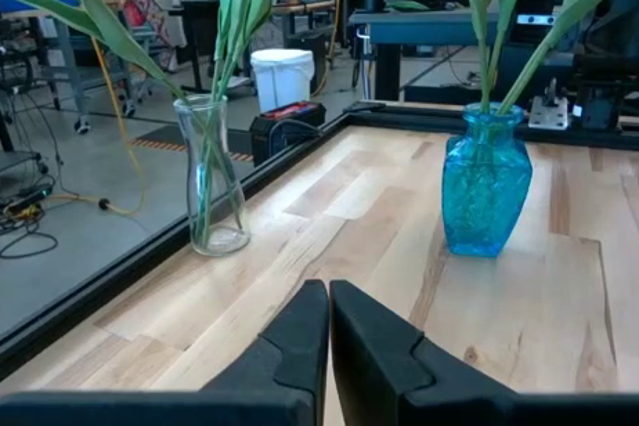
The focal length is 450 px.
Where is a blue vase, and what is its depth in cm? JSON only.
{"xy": [487, 168], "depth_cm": 35.8}
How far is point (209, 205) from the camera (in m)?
0.412
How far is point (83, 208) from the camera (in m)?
2.525
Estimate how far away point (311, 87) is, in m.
3.780
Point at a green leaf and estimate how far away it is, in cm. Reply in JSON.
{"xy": [69, 14], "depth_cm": 28.4}
